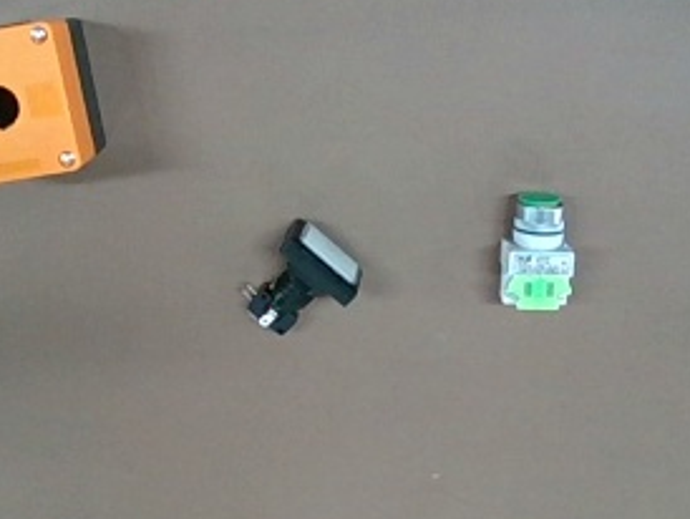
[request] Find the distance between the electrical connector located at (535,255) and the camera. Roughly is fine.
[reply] ~554 millimeters.
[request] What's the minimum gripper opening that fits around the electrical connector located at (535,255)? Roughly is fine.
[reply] ~40 millimeters.
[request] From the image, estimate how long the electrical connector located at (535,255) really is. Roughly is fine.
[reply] ~68 millimeters.
